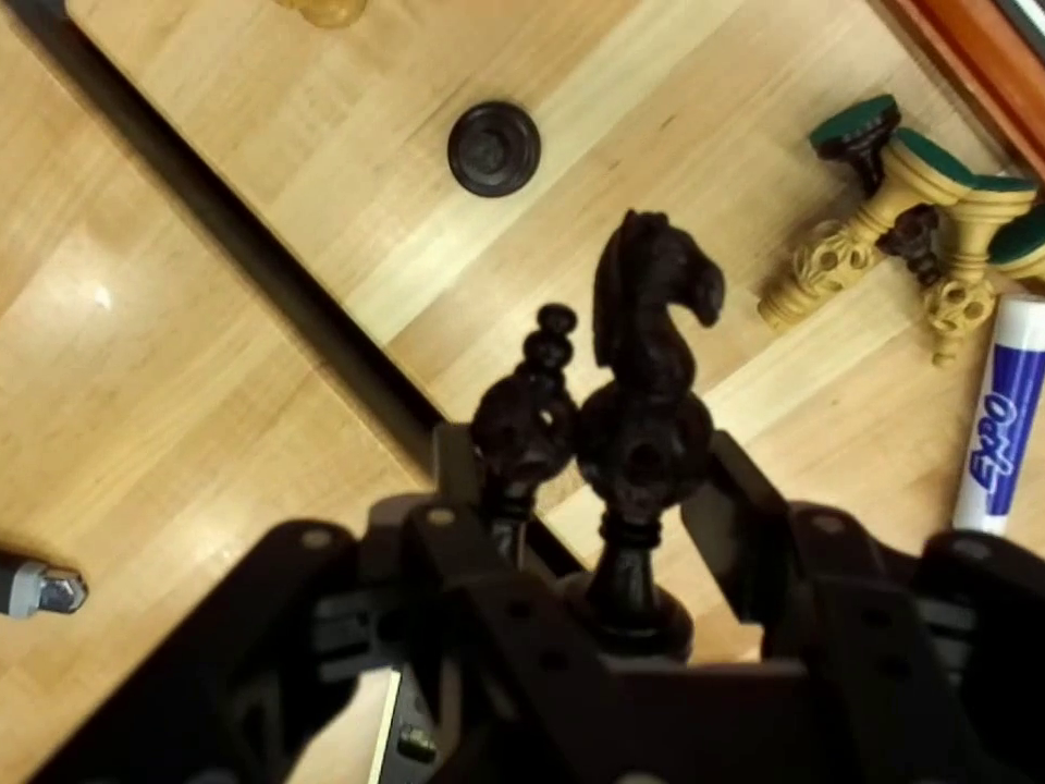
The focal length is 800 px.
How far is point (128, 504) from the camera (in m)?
0.417
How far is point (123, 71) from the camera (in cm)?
34.5
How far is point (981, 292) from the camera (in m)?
0.277
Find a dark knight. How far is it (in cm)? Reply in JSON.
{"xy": [649, 441], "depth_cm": 14.1}
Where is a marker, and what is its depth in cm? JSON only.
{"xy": [1009, 418], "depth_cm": 28.9}
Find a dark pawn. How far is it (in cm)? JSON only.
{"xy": [494, 149], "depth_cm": 30.8}
